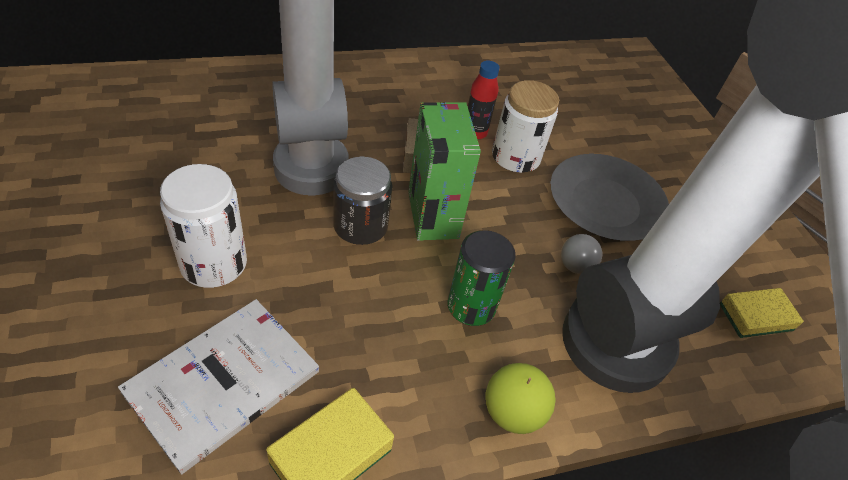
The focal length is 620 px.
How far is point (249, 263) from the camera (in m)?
0.839
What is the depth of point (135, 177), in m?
0.915
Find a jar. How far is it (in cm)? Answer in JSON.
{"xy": [525, 126], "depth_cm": 94.0}
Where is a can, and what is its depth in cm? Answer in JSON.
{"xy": [480, 277], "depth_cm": 73.3}
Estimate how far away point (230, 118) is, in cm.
102.2
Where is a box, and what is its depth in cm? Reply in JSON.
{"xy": [442, 169], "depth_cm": 79.5}
